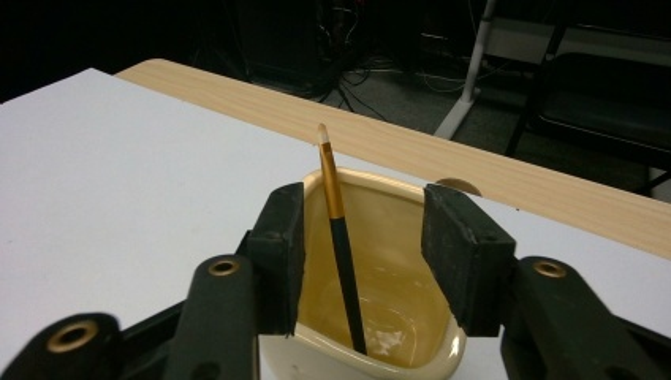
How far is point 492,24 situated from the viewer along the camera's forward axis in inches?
53.68

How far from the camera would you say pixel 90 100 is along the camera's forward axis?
17.53 inches

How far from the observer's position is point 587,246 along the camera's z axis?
256 millimetres

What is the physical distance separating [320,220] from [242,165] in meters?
0.190

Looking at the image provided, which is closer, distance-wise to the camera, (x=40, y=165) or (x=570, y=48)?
(x=40, y=165)

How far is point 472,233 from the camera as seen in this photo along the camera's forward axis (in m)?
0.075

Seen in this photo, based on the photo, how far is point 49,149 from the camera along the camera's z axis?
0.370m

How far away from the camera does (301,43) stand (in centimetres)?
153.7

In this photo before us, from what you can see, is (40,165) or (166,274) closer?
(166,274)

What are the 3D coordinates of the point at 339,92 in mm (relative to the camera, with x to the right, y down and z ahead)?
(24, -494, 1759)

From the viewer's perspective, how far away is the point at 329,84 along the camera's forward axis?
173.1 centimetres

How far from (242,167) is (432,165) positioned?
194 millimetres

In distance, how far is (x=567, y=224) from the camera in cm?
30.0

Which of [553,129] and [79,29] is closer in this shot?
[553,129]

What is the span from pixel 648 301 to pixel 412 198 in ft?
0.652

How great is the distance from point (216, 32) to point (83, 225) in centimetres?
133.8

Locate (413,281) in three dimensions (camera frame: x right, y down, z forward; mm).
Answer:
(44, 51, 190)

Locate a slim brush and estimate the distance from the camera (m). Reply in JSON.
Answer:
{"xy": [339, 230], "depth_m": 0.156}
